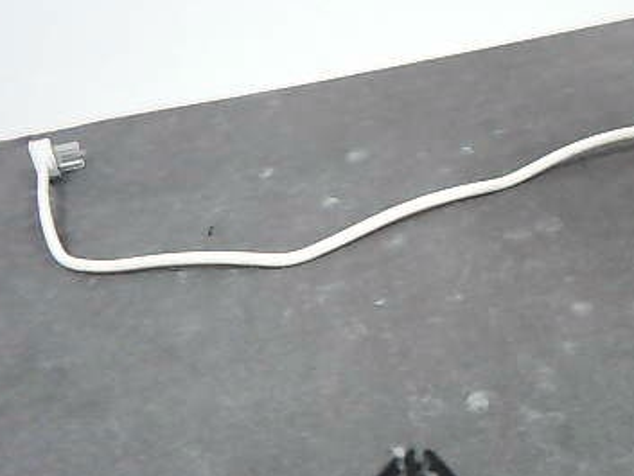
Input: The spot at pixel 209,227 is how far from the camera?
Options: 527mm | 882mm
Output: 527mm
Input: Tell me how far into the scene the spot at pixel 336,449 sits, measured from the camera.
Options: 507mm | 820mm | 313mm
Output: 313mm
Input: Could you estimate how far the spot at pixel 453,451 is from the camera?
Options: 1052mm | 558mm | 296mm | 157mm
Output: 296mm
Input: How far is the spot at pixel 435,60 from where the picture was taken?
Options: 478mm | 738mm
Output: 738mm
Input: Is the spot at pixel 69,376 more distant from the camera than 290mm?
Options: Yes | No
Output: Yes
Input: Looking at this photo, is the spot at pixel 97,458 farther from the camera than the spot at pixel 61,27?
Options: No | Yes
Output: No
